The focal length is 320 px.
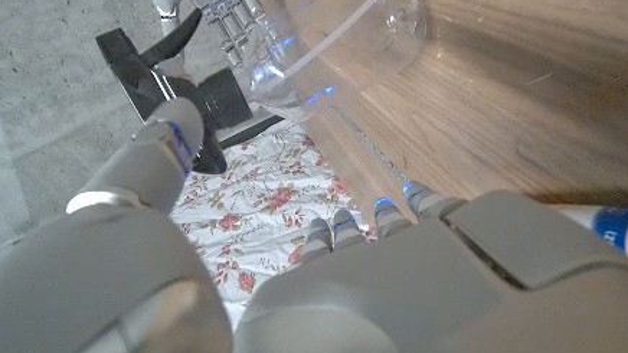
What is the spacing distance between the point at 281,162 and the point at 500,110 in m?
0.734

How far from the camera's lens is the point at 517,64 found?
0.489 ft

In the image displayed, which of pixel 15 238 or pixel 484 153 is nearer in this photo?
pixel 484 153

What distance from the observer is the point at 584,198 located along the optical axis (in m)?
0.147

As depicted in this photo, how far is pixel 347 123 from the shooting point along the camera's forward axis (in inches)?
18.66

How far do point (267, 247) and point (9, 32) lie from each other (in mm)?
730

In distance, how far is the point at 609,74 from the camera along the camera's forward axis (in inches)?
4.43

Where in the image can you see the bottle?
(349, 23)

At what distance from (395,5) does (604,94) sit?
125 millimetres

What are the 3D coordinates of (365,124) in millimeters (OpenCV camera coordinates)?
(66, -61, 402)

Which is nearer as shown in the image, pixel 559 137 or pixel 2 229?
pixel 559 137

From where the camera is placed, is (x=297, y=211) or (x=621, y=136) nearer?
(x=621, y=136)

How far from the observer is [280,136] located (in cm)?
96.7

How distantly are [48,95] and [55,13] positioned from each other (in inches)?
7.60

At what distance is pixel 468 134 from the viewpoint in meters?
0.211

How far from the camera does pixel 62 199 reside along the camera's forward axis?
1018mm

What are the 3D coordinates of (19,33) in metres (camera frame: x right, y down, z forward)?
(-0.662, -0.298, 0.778)

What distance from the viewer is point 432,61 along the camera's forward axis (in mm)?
212
